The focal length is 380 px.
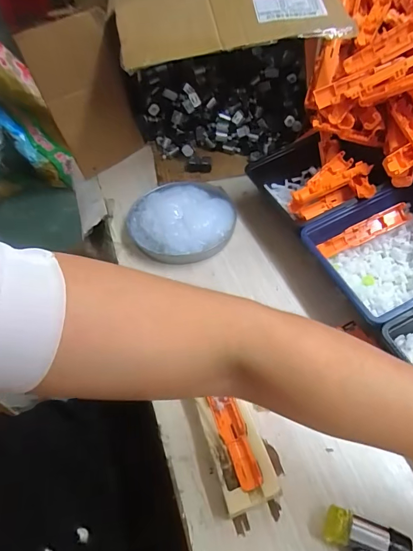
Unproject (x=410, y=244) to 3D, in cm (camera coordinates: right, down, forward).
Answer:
(24.3, -3.7, 42.9)

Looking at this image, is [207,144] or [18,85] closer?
[207,144]

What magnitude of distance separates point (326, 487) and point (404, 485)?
0.217ft

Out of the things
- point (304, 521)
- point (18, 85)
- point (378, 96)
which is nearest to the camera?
point (304, 521)

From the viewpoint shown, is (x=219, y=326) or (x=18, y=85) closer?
(x=219, y=326)

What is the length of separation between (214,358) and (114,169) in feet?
1.665

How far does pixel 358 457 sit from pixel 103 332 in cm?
27.4

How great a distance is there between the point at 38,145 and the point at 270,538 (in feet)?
5.590

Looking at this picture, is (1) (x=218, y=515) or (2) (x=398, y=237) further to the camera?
(2) (x=398, y=237)

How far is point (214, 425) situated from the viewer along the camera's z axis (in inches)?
13.70

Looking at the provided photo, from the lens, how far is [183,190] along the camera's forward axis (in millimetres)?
555

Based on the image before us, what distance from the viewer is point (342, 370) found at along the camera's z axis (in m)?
0.205

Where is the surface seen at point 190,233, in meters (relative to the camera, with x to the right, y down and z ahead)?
(-0.018, -0.056, 0.497)

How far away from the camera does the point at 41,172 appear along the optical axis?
1702 millimetres

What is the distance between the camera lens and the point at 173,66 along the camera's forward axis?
60.6 centimetres

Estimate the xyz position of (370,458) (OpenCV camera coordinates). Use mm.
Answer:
(147, 162, 334)

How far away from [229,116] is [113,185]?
215mm

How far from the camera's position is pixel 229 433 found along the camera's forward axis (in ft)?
1.137

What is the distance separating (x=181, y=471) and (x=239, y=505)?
6.3 cm

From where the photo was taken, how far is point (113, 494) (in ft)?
1.435

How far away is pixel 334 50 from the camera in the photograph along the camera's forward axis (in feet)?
1.650

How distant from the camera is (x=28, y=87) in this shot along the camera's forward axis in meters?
1.504

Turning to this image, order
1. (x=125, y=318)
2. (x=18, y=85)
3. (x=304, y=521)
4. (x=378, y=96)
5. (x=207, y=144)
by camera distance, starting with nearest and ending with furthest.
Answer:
1. (x=125, y=318)
2. (x=304, y=521)
3. (x=378, y=96)
4. (x=207, y=144)
5. (x=18, y=85)
